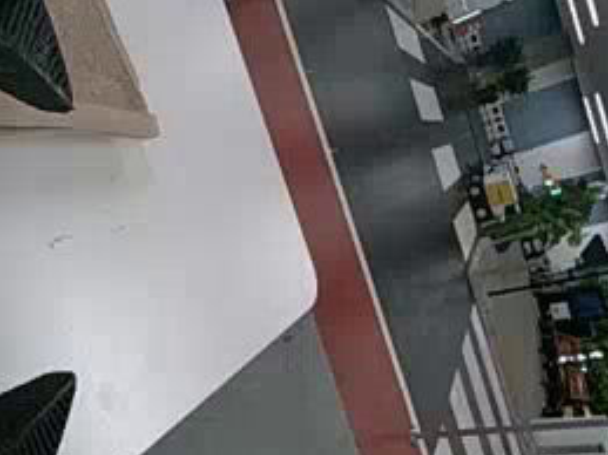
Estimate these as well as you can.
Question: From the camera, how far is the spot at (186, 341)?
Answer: about 0.37 m

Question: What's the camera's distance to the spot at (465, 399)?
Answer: about 4.69 m

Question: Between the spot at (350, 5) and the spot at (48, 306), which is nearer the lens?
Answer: the spot at (48, 306)

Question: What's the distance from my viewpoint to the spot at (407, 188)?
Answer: about 4.89 m

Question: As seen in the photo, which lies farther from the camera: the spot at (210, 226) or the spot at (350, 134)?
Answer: the spot at (350, 134)

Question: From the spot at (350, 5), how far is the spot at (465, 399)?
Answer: about 3.79 m

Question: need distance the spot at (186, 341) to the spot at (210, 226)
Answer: about 0.11 m

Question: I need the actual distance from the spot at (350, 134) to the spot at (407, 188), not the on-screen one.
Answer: about 1.37 m

